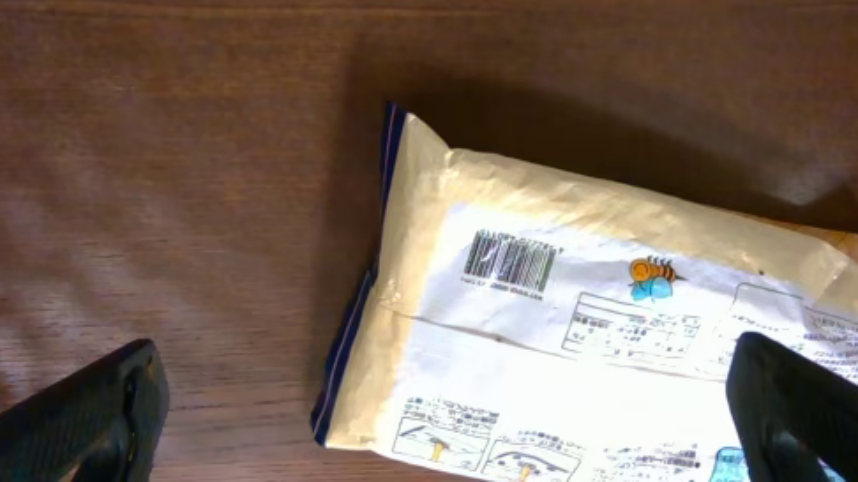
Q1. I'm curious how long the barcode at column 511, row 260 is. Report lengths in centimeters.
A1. 2.5 cm end to end.

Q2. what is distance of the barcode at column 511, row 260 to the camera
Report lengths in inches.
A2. It's about 6.7 in away.

